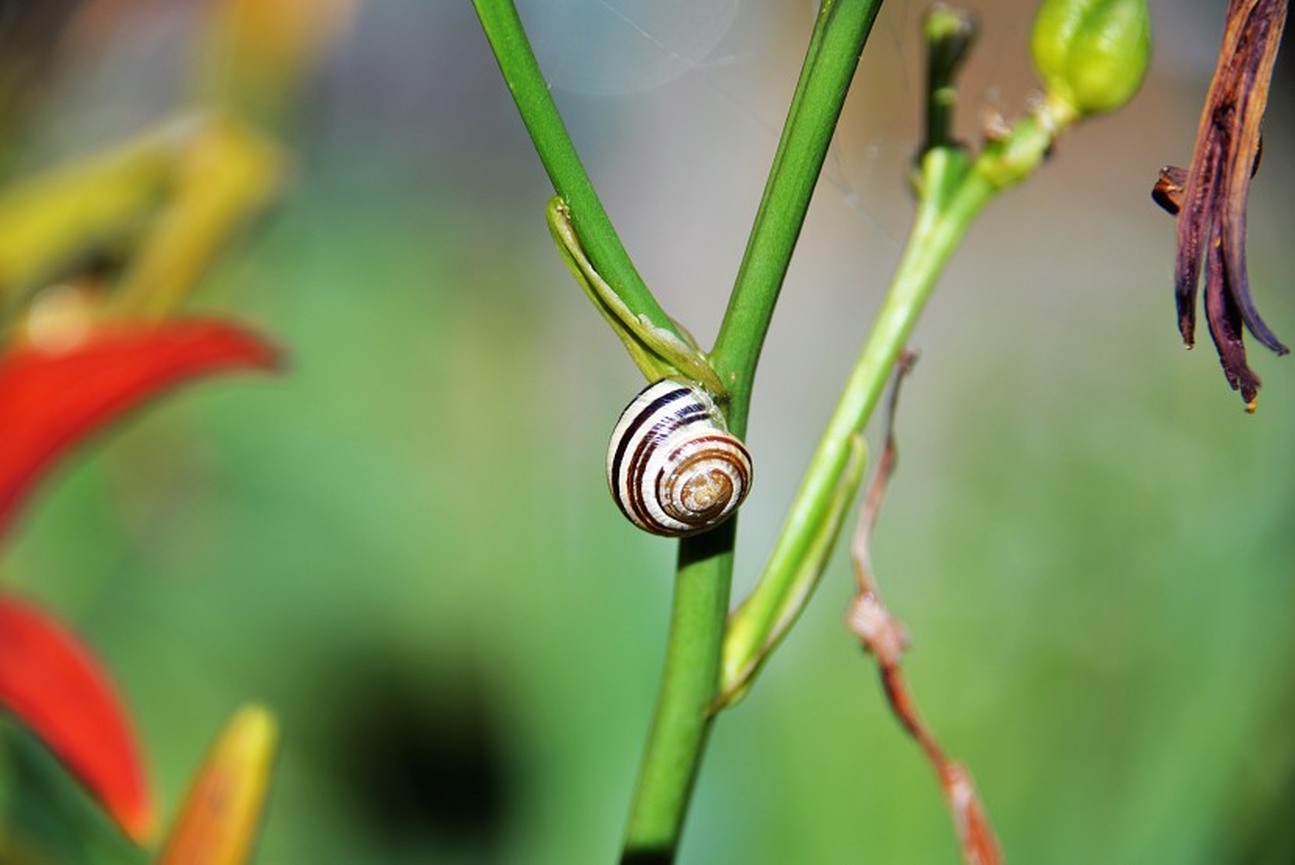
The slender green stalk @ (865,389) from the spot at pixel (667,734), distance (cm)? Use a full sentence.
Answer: The estimated distance from the spot at pixel (667,734) to the slender green stalk @ (865,389) is 4.9 centimetres.
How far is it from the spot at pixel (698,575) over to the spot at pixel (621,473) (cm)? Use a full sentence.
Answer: A string stretched from the spot at pixel (698,575) to the spot at pixel (621,473) would measure 3.6 centimetres.
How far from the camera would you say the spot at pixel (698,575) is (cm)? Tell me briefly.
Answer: The spot at pixel (698,575) sits 20.3 centimetres from the camera.
